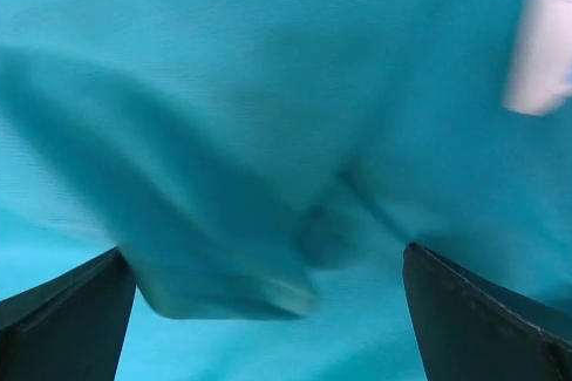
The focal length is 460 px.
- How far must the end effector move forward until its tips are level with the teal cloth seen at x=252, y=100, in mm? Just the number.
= 20
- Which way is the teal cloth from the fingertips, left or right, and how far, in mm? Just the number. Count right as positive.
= -4
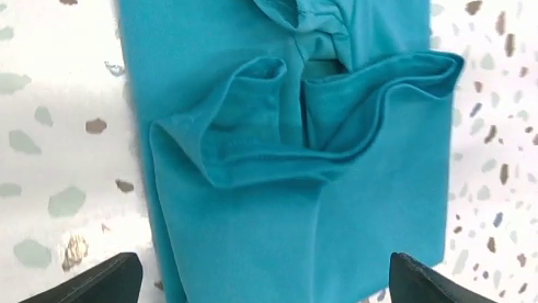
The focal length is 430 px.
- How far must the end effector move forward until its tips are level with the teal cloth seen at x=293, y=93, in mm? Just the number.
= 134
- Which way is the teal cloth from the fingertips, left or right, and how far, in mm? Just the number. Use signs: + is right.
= 13
